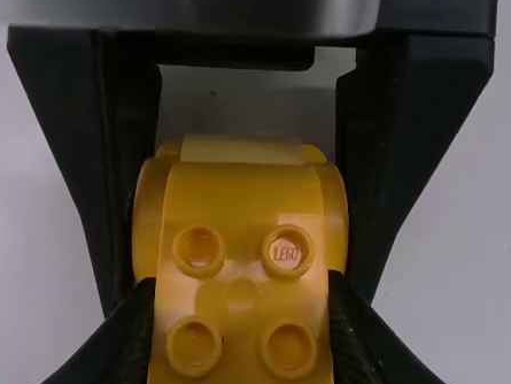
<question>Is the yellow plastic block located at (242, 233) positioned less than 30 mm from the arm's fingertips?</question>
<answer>yes</answer>
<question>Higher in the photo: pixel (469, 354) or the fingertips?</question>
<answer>the fingertips</answer>
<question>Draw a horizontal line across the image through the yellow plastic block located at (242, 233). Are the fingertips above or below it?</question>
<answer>below</answer>
